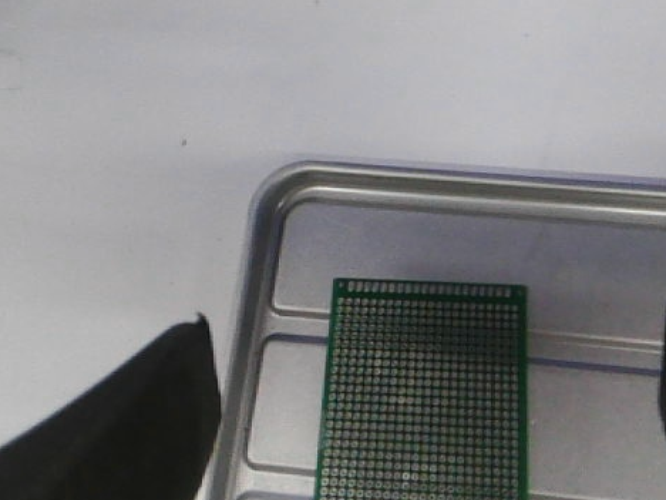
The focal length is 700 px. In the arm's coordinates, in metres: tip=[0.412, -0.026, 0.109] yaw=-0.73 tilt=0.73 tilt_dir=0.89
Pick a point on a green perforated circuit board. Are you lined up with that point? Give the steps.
Green perforated circuit board: at (424, 398)
Going straight down, the gripper lands at: (458, 402)
Error right in the picture ~ -0.010 m
Error up in the picture ~ 0.002 m
Picture right, in the arm's axes = (cos(yaw), sin(yaw)) = (cos(-0.73), sin(-0.73)) = (0.745, -0.667)
Picture up, in the arm's axes = (-sin(yaw), cos(yaw)) = (0.667, 0.745)
Move = error right * picture right + error up * picture up = -0.010 * (0.745, -0.667) + 0.002 * (0.667, 0.745) = (-0.006, 0.008) m
New position = tip + move = (0.412, -0.026) + (-0.006, 0.008) = (0.406, -0.018) m
Distance to move = sqrt((-0.006)**2 + 0.008**2) = 0.010 m
Lined up (within 0.02 m)? 0.010 < 0.02, so yes
